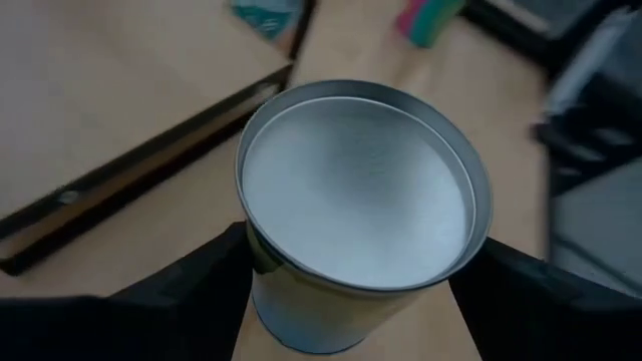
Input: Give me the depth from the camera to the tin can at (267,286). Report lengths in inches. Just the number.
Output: 3.9
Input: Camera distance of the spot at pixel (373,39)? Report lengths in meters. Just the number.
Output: 0.382
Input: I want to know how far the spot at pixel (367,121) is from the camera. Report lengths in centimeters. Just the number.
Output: 9.8
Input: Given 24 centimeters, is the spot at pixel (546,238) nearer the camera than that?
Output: no
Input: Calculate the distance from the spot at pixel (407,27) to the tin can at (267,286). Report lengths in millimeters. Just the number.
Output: 396
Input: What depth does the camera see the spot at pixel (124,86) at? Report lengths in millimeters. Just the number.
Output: 185
